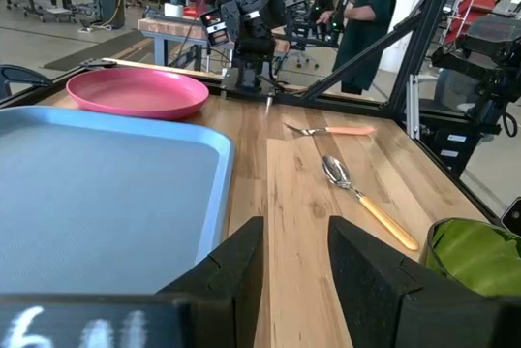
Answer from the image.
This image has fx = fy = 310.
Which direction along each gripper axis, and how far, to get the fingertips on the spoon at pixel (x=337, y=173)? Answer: 8.7 centimetres right, 9.8 centimetres down, 34.7 centimetres forward
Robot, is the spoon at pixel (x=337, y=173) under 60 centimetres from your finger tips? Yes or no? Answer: yes
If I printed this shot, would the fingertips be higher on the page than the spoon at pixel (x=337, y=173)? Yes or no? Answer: no
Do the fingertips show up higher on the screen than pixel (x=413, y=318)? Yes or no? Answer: yes
